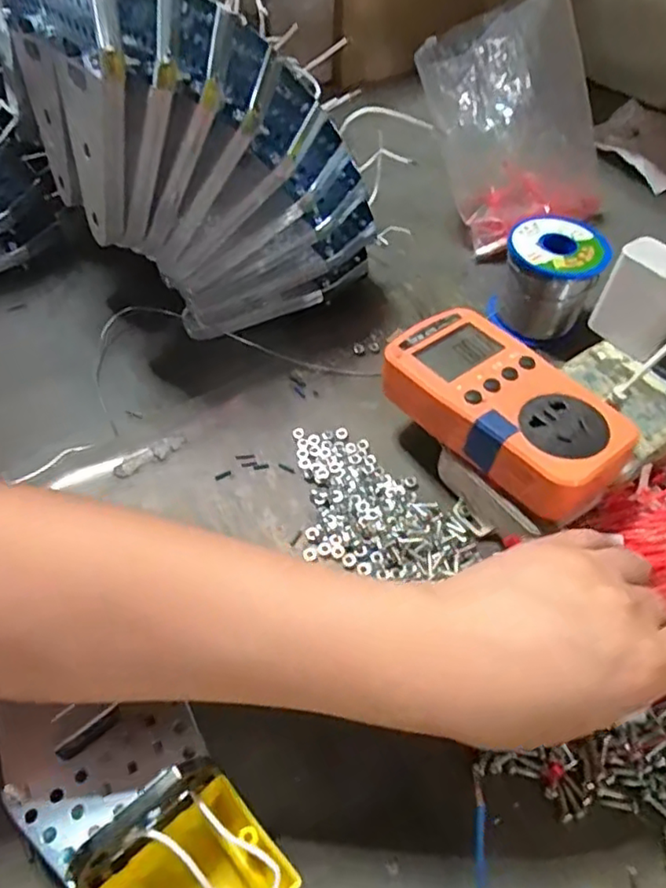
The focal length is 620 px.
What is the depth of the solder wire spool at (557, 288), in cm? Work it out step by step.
Edge pixels: (576, 220), (510, 333)
Actual size ≈ 9.0 cm
Size in pixels = √((576 - 510)² + (333 - 220)²) = 131 px
Depth = focal length · actual size / size in pixels = 620 · 9.0 / 131 = 42.6 cm
